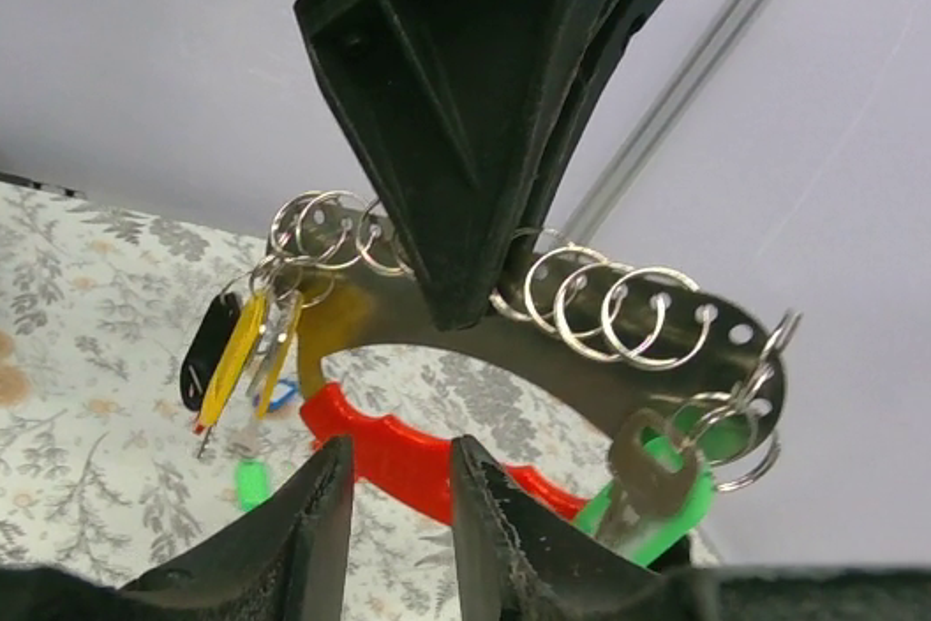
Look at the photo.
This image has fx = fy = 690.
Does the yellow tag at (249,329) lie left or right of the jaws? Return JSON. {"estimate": "left"}
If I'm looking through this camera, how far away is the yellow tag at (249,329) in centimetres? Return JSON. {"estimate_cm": 20.3}
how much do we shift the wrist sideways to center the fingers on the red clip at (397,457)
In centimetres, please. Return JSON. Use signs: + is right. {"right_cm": -0.2}
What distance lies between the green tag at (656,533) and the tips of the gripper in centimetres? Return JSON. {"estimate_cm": 6.3}
